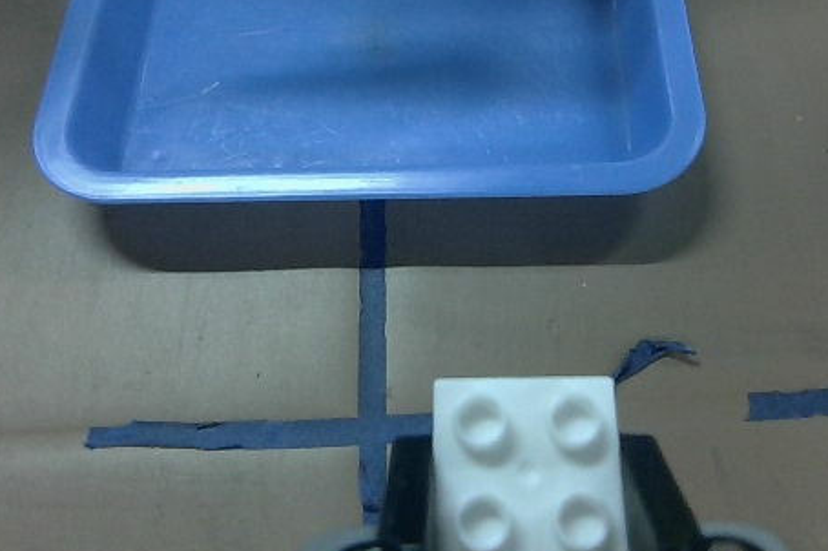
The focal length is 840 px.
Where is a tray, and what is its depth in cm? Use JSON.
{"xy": [487, 46], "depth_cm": 38.9}
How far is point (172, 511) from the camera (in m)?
0.29
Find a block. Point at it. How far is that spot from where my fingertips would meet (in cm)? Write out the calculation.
Where the fingertips would meet: at (525, 495), depth ≈ 16.0 cm
Block: at (527, 489), depth ≈ 14.0 cm
Forward = object depth - fingertip depth = 14.0 - 16.0 = -2.0 cm
Right of the fingertips ≈ -0.1 cm
Down from the fingertips ≈ -0.8 cm
Distance = √(forward² + right² + down²) = √((-2.0)² + (-0.1)² + (-0.8)²) = 2.2 cm
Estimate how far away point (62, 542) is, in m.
0.29
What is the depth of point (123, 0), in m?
0.38
